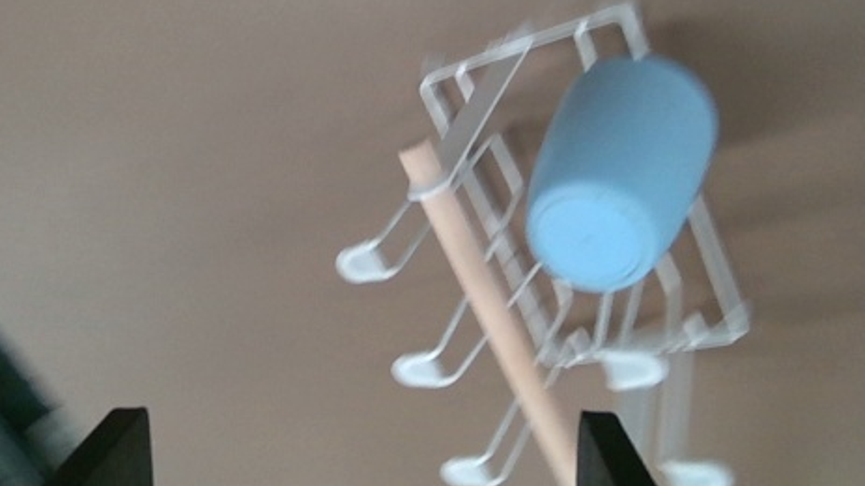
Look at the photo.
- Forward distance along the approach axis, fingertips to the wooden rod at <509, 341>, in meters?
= 0.146
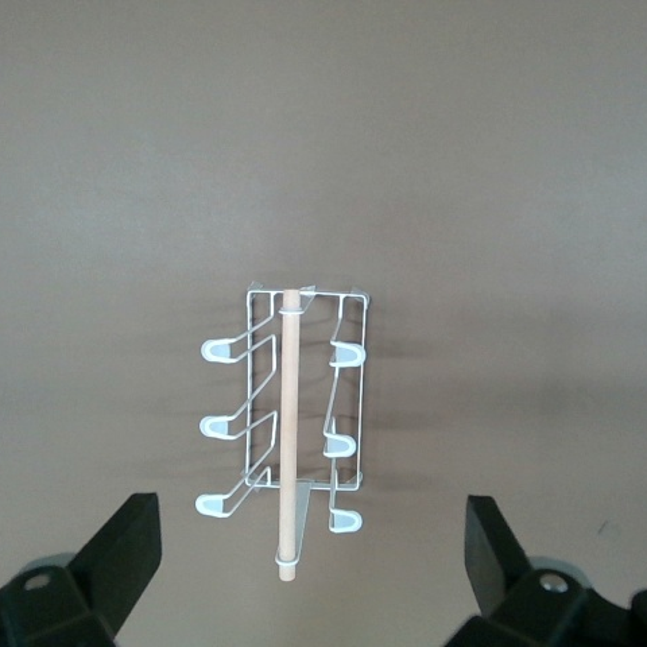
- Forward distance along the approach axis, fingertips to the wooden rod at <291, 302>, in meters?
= 0.254
